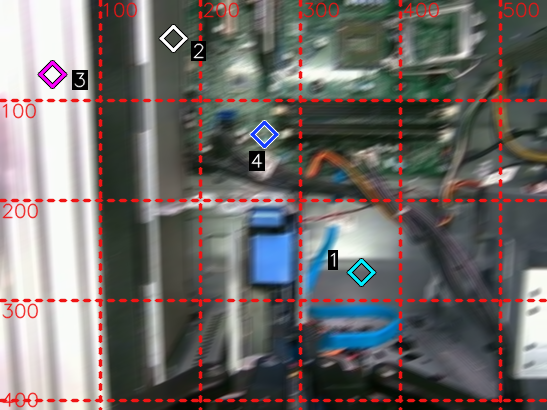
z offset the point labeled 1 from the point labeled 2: 6.7 cm.
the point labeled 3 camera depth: 32.9 cm.
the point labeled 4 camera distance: 31.3 cm.
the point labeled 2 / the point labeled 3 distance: 14.4 cm.
